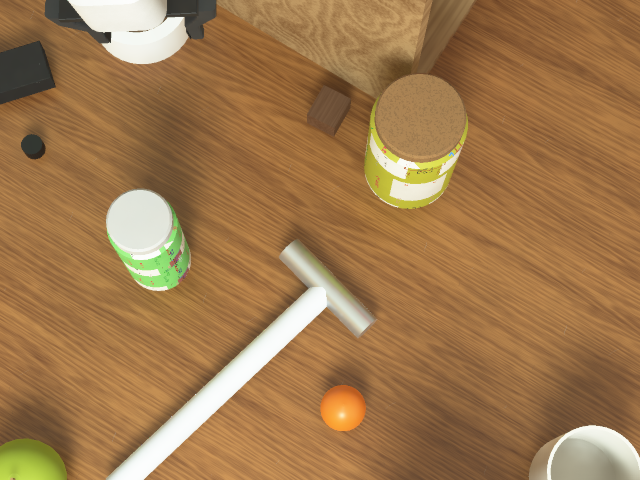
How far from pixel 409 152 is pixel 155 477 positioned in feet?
1.27

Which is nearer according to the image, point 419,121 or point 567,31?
point 419,121

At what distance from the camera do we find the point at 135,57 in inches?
48.15

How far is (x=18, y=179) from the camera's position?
3.959 feet

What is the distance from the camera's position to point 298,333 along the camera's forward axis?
46.04 inches

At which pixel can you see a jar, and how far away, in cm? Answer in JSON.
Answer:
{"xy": [148, 239], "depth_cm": 103.4}

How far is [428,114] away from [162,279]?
11.53 inches

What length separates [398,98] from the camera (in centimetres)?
106.8

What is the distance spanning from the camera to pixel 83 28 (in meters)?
0.89

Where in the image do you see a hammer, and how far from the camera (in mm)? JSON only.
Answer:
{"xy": [253, 357], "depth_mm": 1138}

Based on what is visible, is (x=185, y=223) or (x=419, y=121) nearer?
(x=419, y=121)

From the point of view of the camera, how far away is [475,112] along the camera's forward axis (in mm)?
1229

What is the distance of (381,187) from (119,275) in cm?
27.1

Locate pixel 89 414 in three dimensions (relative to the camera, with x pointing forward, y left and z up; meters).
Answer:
(1.148, 0.220, -0.166)

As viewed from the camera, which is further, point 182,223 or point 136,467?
point 182,223

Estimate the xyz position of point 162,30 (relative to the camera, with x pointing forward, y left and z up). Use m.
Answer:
(1.197, 0.156, 0.208)

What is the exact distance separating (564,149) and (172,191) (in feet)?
1.30

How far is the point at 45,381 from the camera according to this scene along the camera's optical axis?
1.16 m

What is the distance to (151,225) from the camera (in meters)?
1.04
